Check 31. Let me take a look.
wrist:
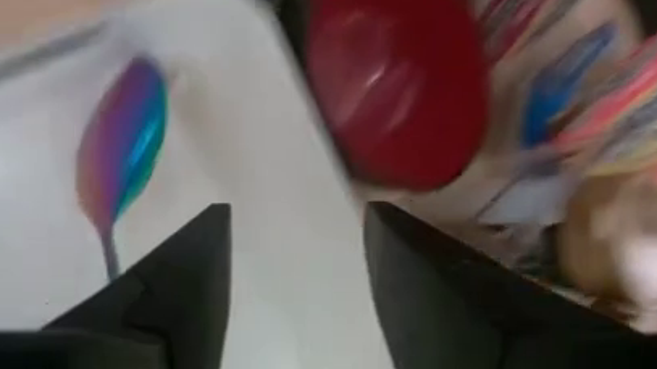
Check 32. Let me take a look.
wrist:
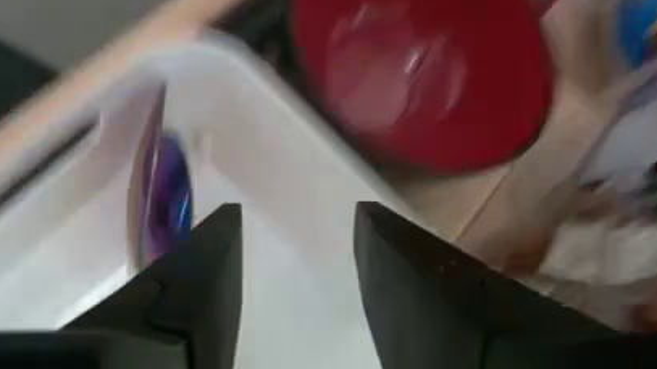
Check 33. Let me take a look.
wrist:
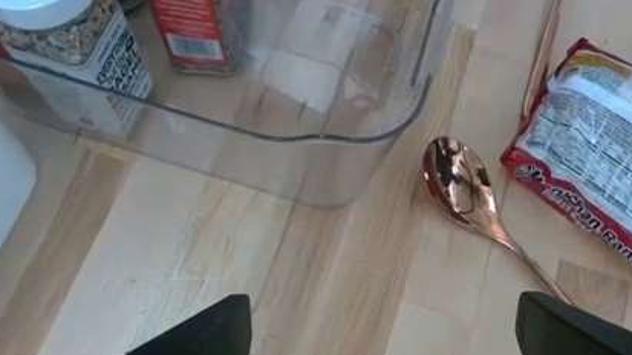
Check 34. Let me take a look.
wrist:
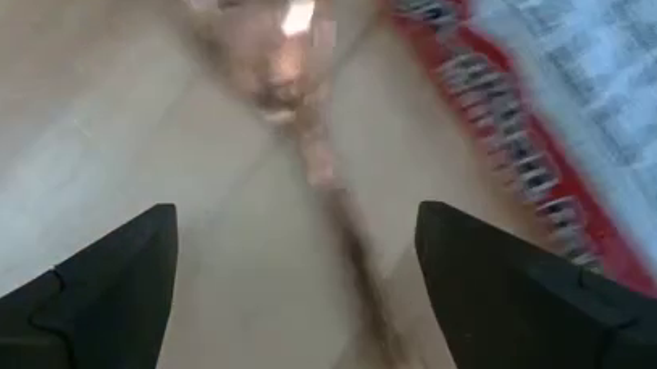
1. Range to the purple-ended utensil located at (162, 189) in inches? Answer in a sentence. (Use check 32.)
The depth of the purple-ended utensil located at (162, 189) is 7.3 inches.
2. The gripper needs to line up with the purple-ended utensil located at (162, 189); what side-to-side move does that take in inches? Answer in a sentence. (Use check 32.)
Measured left/right from the fingertips, the purple-ended utensil located at (162, 189) sits 1.7 inches to the left.
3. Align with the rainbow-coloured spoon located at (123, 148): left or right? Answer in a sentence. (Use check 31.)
To reach the rainbow-coloured spoon located at (123, 148), the hand has to go left.
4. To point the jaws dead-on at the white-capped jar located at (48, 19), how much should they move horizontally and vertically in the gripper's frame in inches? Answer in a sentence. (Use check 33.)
Along its own axes, the gripper should go toward the white-capped jar located at (48, 19) by 5.2 inches to the left and 2.7 inches up.
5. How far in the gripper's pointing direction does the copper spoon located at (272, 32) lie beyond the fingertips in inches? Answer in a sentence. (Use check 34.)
Only counting the approach direction, the copper spoon located at (272, 32) is forward of the fingertip plane by 1.2 inches.
